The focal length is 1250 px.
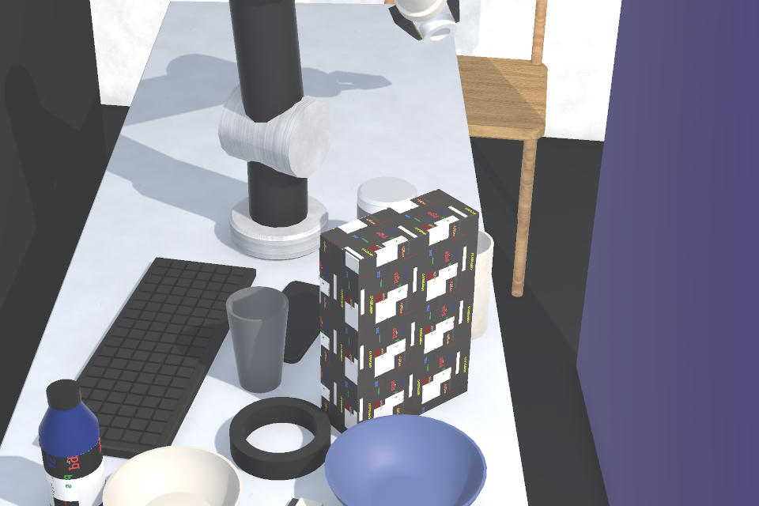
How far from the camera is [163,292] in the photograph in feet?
4.895

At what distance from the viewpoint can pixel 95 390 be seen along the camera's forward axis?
1.327 meters

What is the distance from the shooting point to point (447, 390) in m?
1.341

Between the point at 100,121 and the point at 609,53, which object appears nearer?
the point at 100,121

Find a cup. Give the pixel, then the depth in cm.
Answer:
[258, 336], 130.8 cm

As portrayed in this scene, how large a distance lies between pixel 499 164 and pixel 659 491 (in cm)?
177.6

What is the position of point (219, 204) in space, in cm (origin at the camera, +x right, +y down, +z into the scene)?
(-21.9, -6.7, 171.1)

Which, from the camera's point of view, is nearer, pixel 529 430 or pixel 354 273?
pixel 354 273

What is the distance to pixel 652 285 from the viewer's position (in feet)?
6.963

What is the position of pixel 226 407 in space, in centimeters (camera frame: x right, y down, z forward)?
(-16.4, 16.5, 133.5)

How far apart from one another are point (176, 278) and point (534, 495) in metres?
1.203

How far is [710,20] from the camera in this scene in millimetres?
1789

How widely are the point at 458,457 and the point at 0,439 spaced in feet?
2.836

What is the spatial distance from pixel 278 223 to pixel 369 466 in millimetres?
444

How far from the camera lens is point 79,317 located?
4.834ft

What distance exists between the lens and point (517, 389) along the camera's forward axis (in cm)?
277.7

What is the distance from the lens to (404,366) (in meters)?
1.276

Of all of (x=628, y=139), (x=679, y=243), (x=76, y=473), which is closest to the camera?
(x=76, y=473)
